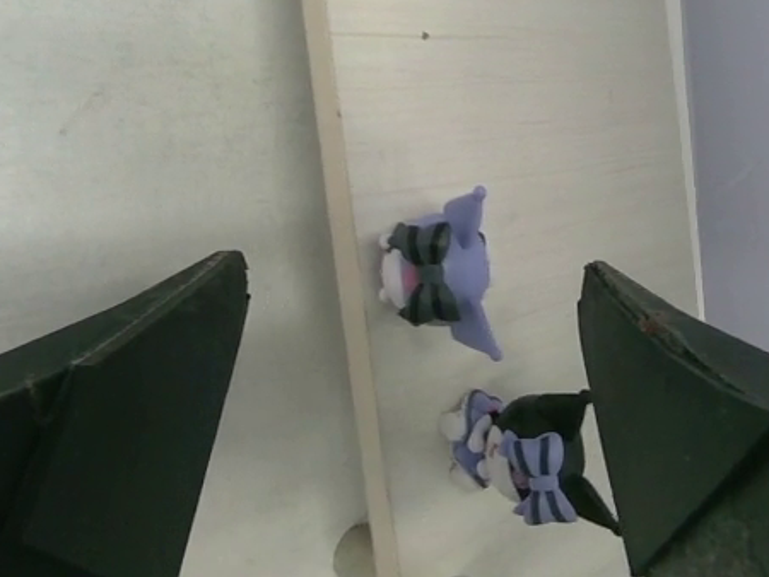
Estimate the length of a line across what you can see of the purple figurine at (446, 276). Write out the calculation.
Actual span: about 3.3 cm
Opposite edges: (382, 283), (489, 273)
Span in pixels = sqrt((489 - 382)^2 + (283 - 273)^2) = 107 px
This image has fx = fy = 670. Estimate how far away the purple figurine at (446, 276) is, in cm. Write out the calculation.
Distance from the camera = focal length * actual span / span in pixels = 670 * 3.3 / 107 = 20.7 cm
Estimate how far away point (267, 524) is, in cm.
26.8
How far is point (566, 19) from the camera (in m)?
0.296
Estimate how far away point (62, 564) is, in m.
0.078
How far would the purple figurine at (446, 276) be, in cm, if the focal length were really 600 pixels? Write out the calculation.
Distance from the camera = focal length * actual span / span in pixels = 600 * 3.3 / 107 = 18.5 cm
